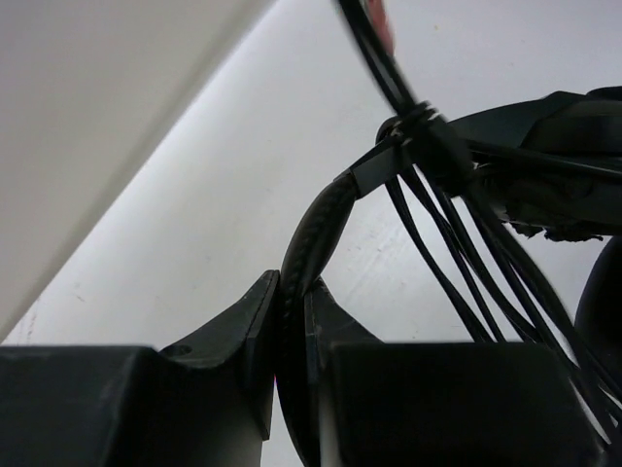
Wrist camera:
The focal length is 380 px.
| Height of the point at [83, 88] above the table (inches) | 5.4 |
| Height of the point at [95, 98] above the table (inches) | 4.6 |
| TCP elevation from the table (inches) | 13.0 |
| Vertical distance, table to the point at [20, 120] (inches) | 6.7 |
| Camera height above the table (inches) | 18.6 |
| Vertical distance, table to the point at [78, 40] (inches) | 6.9 |
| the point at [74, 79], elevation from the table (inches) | 6.0 |
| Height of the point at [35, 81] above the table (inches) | 7.2 |
